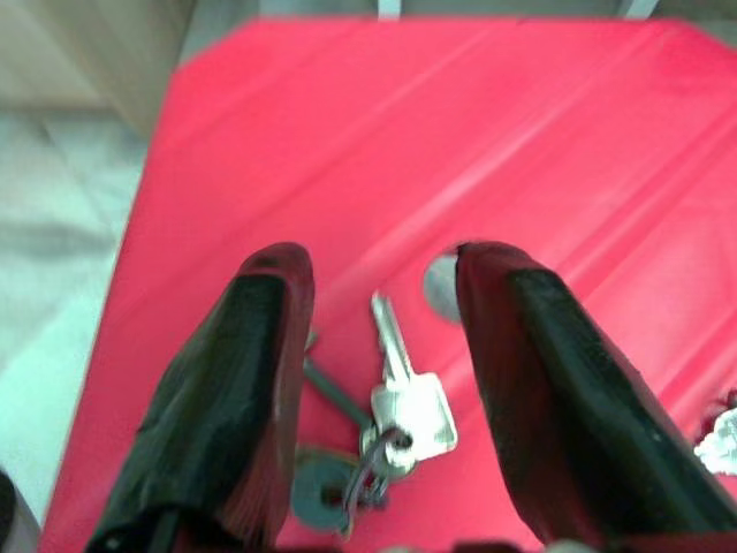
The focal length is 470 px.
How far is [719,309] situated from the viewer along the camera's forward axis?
149 mm

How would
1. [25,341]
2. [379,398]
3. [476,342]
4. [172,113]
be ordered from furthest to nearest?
1. [25,341]
2. [172,113]
3. [379,398]
4. [476,342]

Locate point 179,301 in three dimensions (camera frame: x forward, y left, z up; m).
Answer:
(0.164, 0.066, -0.010)

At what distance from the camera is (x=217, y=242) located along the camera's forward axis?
0.568ft

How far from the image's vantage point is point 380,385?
0.146 metres

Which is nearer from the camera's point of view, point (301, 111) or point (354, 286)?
point (354, 286)

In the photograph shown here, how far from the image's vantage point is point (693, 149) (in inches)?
6.97

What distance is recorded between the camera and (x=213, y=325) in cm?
6.6

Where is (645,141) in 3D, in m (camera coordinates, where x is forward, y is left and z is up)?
(0.180, -0.109, 0.051)

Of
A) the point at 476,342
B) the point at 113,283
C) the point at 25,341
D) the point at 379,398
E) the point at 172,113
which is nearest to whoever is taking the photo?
the point at 476,342

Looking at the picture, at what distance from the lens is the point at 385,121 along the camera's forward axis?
0.192 m

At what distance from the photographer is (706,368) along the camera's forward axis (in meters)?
0.141

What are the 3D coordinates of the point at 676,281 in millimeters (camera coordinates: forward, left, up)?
(155, -104, -3)

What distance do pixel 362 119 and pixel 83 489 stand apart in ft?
0.535

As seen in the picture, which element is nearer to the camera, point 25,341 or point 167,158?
point 167,158

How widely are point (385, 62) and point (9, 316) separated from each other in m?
0.710

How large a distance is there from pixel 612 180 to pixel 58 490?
0.213 m

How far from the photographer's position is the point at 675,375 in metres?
0.141

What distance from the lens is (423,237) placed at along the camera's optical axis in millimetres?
168

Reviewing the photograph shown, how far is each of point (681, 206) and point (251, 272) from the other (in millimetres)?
162

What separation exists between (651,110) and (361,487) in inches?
7.12

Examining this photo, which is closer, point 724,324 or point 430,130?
point 724,324

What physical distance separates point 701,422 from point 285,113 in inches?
7.31
